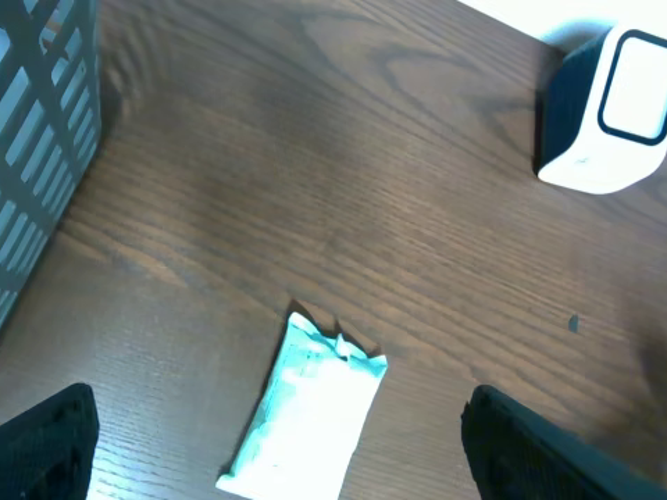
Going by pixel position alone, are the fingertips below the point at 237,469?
No.
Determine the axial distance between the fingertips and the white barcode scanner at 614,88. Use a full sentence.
The fingertips would draw even with the white barcode scanner at 614,88 after a forward move of 12.6 in.
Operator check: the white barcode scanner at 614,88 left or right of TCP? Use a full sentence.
To grasp the white barcode scanner at 614,88, the jaws have to slide right.
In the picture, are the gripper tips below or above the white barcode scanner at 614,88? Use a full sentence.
In the picture, the gripper tips are below the white barcode scanner at 614,88.
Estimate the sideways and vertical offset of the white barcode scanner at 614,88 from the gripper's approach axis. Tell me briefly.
Shift 10.9 in right and 1.2 in up.
